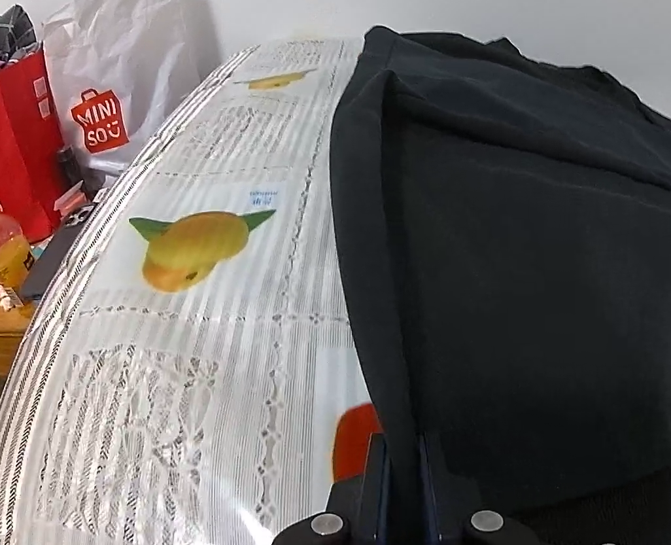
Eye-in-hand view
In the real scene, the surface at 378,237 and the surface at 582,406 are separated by 4.1 in, point to point.
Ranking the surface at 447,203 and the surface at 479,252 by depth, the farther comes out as the surface at 447,203.
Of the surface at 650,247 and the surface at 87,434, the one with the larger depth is the surface at 650,247.
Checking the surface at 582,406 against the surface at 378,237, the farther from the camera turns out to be the surface at 378,237.
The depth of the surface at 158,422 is 5.3 in.
